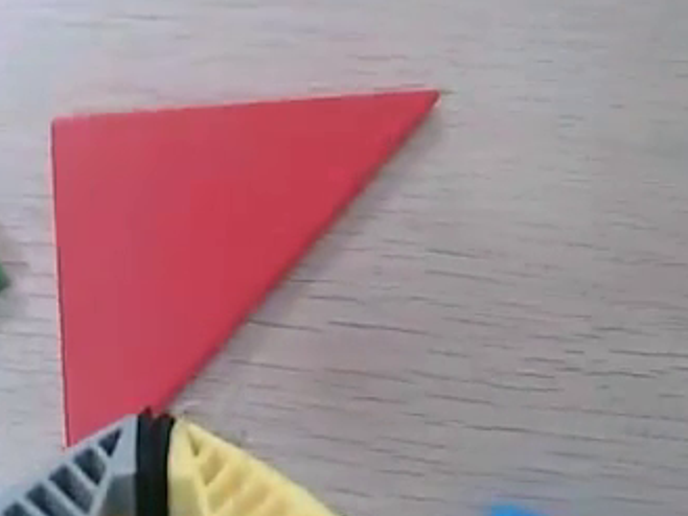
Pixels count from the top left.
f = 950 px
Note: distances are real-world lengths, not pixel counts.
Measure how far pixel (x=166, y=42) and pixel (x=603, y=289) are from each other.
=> 9.1 centimeters
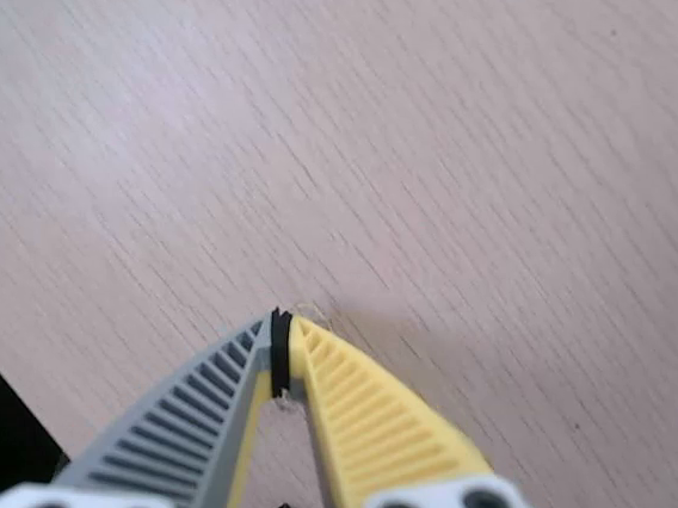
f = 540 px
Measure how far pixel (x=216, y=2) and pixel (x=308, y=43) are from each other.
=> 2.3 centimeters
